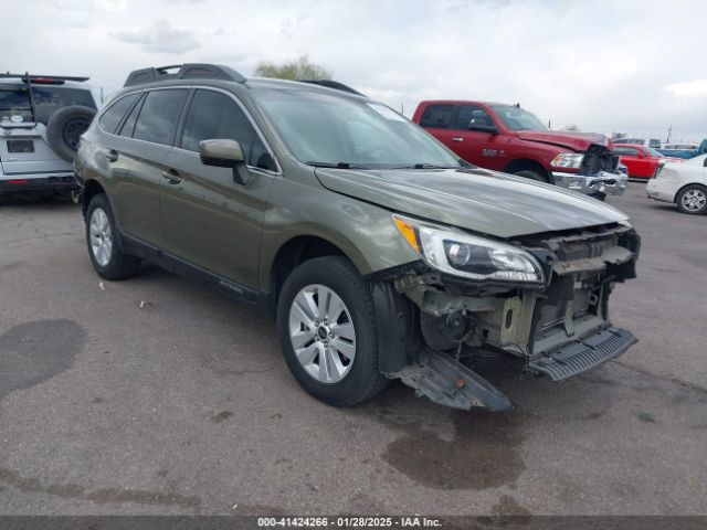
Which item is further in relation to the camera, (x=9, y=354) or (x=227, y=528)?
(x=9, y=354)

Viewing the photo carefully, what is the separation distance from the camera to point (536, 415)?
346cm

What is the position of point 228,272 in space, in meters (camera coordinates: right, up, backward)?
(-0.84, -0.05, -4.00)

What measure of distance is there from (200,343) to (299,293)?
126cm

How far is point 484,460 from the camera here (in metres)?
2.98

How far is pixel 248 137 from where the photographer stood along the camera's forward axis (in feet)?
12.6

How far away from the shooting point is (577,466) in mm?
2963

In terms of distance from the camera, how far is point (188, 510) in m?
2.52

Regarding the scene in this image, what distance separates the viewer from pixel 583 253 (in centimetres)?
316

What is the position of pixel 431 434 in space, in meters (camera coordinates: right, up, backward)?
(0.42, -0.91, -3.21)

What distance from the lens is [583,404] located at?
142 inches

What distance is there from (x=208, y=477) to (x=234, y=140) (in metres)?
2.05

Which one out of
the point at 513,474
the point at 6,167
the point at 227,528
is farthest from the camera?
the point at 6,167

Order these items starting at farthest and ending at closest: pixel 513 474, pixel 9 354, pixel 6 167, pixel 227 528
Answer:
pixel 6 167
pixel 9 354
pixel 513 474
pixel 227 528

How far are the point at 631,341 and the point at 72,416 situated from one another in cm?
324

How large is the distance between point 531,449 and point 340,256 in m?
1.43

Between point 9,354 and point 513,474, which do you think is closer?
point 513,474

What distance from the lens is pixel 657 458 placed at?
3057 millimetres

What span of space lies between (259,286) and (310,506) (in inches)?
61.1

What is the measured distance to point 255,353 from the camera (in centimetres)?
415

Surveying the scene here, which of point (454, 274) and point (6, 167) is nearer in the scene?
point (454, 274)

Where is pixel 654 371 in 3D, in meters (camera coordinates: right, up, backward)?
(2.09, -0.74, -4.14)

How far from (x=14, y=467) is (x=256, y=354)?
5.48 feet
